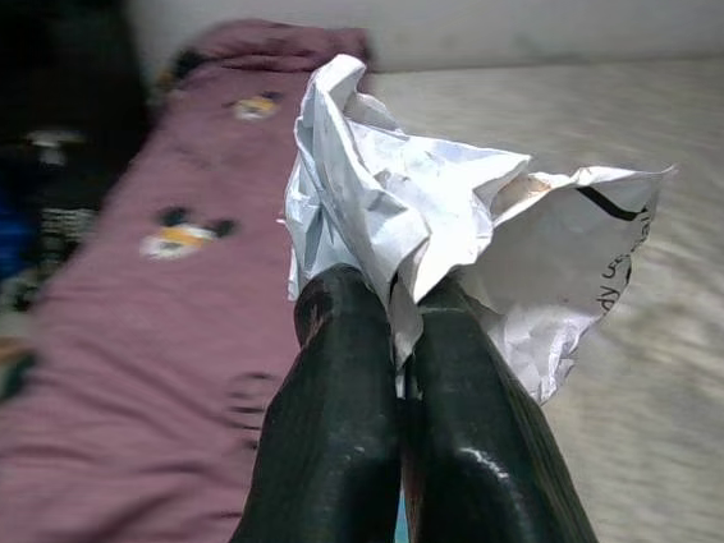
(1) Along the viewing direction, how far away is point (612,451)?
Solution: about 47.3 cm
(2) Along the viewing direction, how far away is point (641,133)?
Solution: about 97.2 cm
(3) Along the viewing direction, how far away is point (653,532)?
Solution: about 41.7 cm
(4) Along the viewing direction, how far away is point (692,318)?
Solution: about 59.9 cm
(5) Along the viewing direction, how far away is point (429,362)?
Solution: about 6.4 cm
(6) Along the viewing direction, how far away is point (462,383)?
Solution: about 6.1 cm
